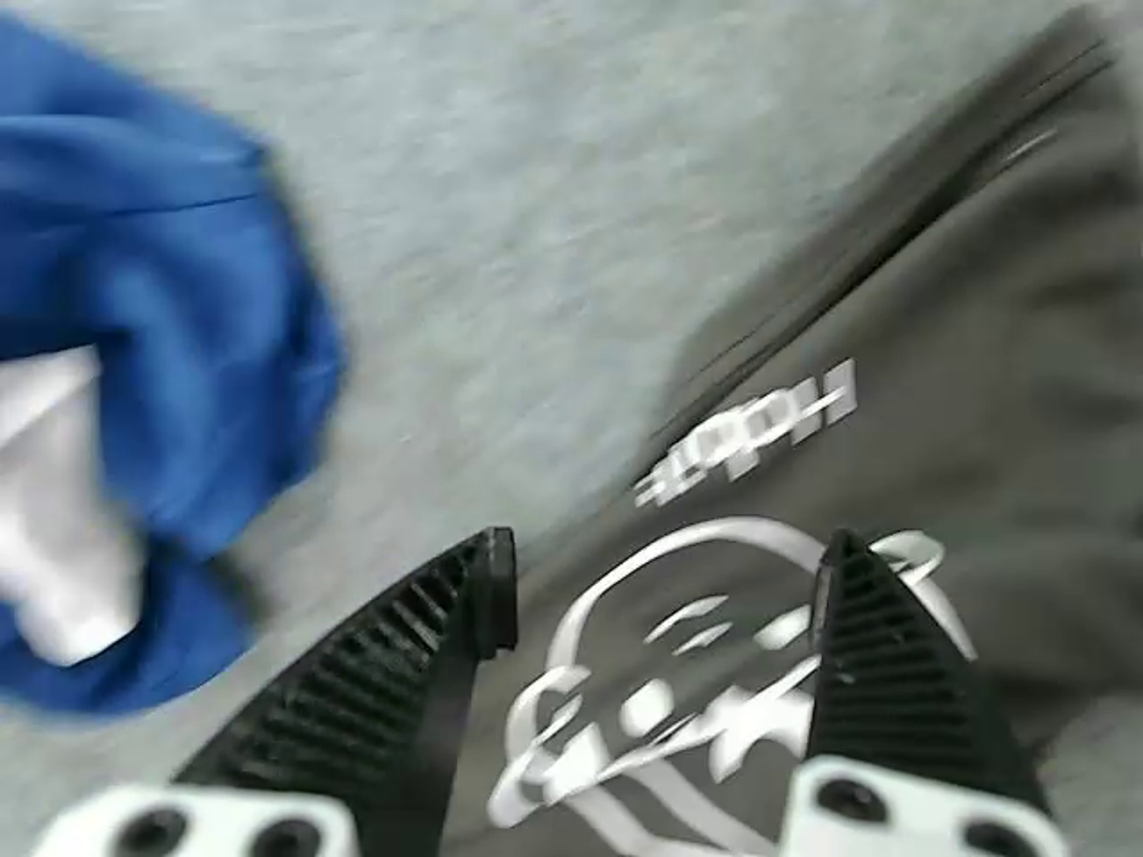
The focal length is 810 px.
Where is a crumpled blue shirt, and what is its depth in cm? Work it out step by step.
Position in the image: (163, 268)
Edge pixels: (172, 95), (172, 698)
Size in pixels = 698 - 95 = 603 px
Real size ≈ 19.0 cm
Distance = focal length · real size / size in pixels = 810 · 19.0 / 603 = 25.5 cm
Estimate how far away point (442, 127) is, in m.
0.260
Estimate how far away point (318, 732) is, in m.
0.088
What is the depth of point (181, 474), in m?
0.238
